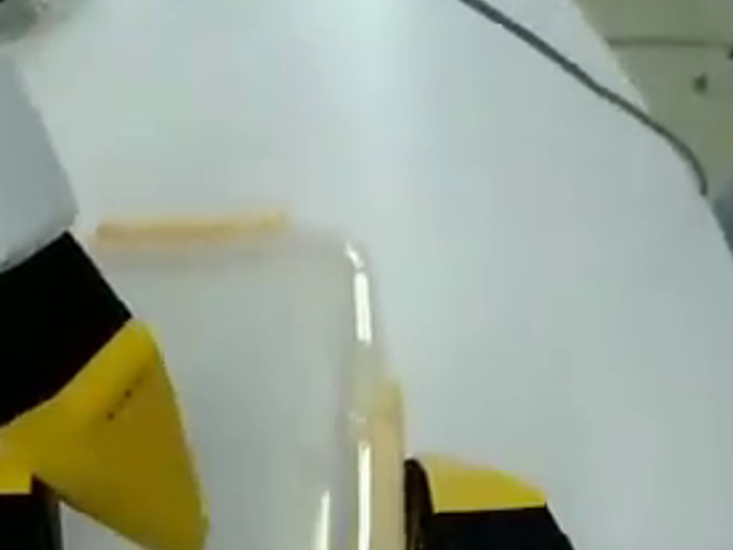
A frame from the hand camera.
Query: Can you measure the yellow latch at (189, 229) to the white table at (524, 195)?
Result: About 16.6 cm.
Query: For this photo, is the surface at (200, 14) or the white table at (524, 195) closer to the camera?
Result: Should be the white table at (524, 195).
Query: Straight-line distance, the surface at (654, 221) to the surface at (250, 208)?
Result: approx 20.3 cm
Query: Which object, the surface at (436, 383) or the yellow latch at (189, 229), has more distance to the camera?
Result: I think the yellow latch at (189, 229).
